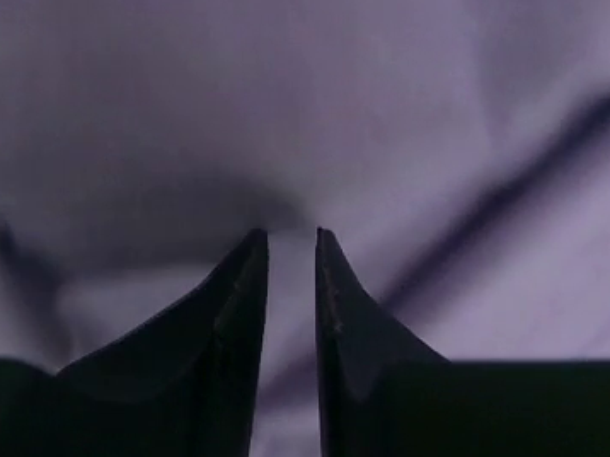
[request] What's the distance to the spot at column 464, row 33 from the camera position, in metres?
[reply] The depth is 0.133 metres.
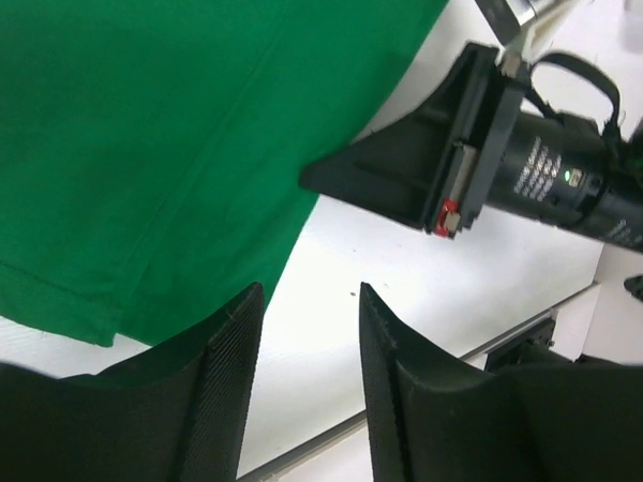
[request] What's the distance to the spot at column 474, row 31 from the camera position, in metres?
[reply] The depth is 0.326 metres.
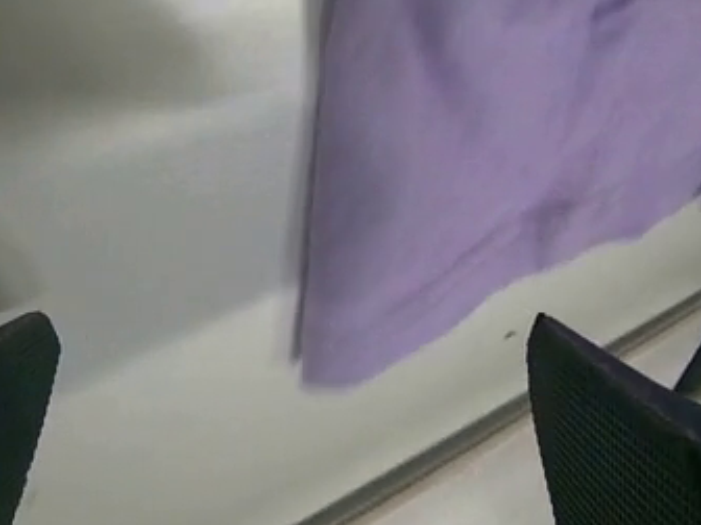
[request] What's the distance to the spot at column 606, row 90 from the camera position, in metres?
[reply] The depth is 0.240 metres.
